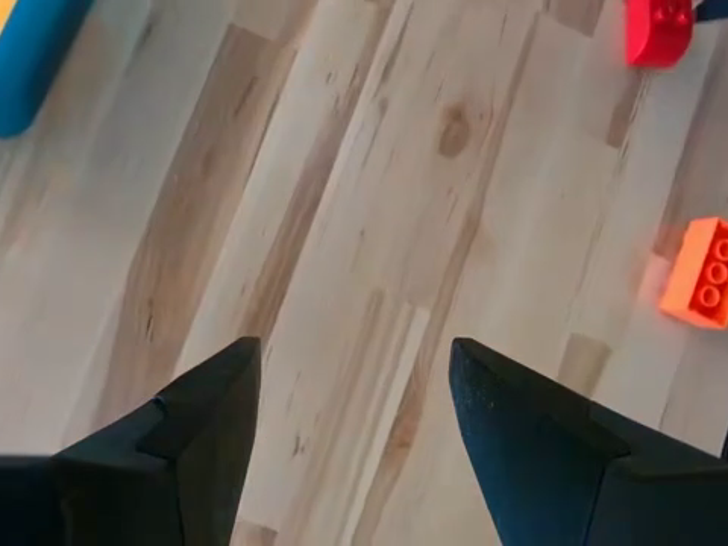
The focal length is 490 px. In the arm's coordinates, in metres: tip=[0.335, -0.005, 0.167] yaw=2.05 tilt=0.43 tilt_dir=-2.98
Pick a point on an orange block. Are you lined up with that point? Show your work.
Orange block: at (712, 264)
Spot straight below the gripper: (292, 329)
Error right in the picture ≈ 0.263 m
Error up in the picture ≈ 0.039 m
Picture right, in the arm's axes = (cos(yaw), sin(yaw)) = (cos(2.05), sin(2.05)) = (-0.461, 0.887)
Picture up, in the arm's axes = (-sin(yaw), cos(yaw)) = (-0.887, -0.461)
Move = error right × picture right + error up × picture up = 0.263 × (-0.461, 0.887) + 0.039 × (-0.887, -0.461) = (-0.156, 0.215) m
Target = tip + move = (0.335, -0.005) + (-0.156, 0.215) = (0.179, 0.210) m
Length of the move = √((-0.156)² + 0.215²) = 0.266 m
Lined up (within 0.02 m)? 0.266 ≥ 0.02, so no
